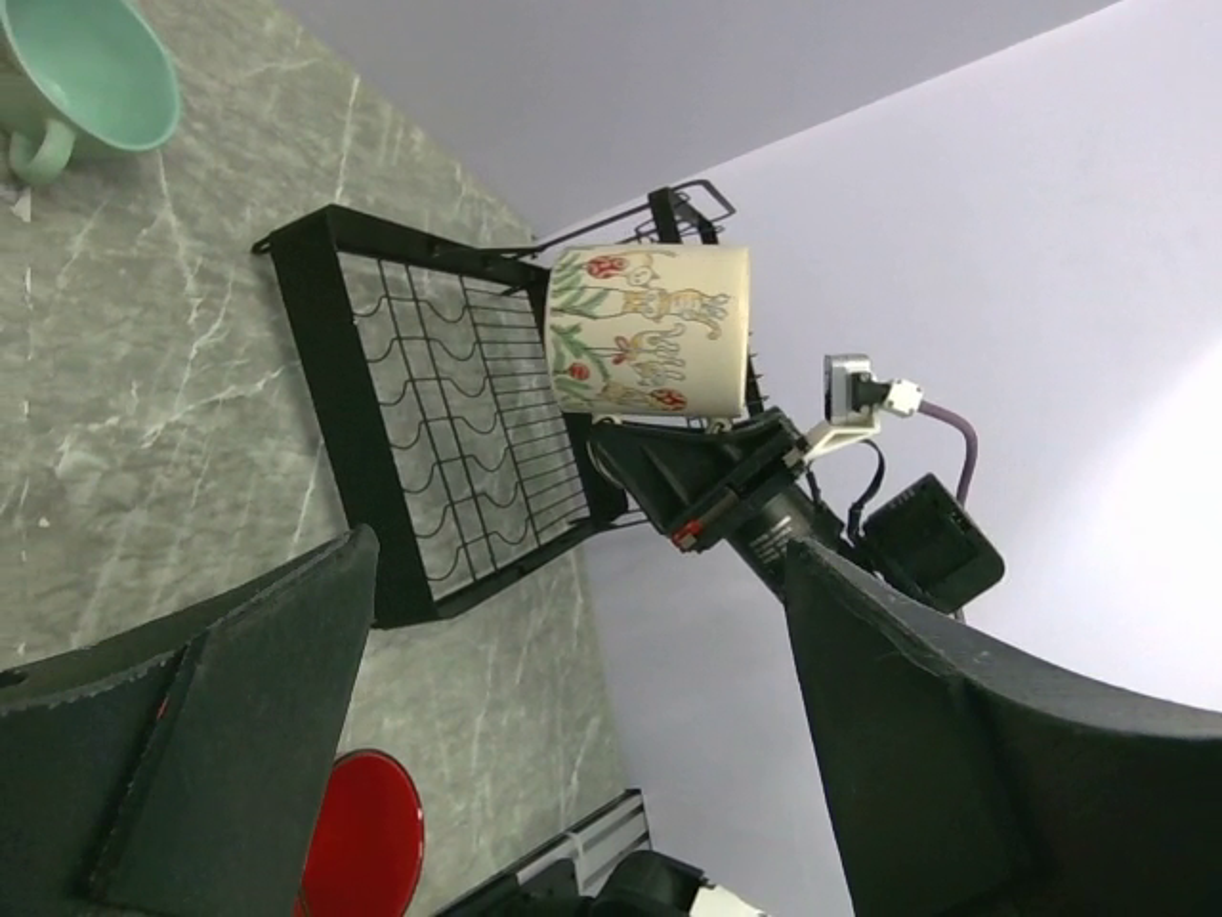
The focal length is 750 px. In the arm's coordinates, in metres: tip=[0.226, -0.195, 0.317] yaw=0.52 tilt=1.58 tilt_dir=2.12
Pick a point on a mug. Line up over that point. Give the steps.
Mug: pixel (646, 319)
Going straight down, the gripper lands: left of the image
Error right in the image ~ 0.126 m
Error up in the image ~ 0.240 m
Image right, in the arm's axes = (cos(yaw), sin(yaw)) = (cos(0.52), sin(0.52)) = (0.868, 0.497)
Image up, in the arm's axes = (-sin(yaw), cos(yaw)) = (-0.497, 0.868)
Move = error right * image right + error up * image up = 0.126 * (0.868, 0.497) + 0.240 * (-0.497, 0.868) = (-0.010, 0.271) m
New position = tip + move = (0.226, -0.195) + (-0.010, 0.271) = (0.216, 0.076) m
Length of the move = sqrt((-0.010)**2 + 0.271**2) = 0.271 m
Lined up already (within 0.02 m)? 0.271 >= 0.02, so no
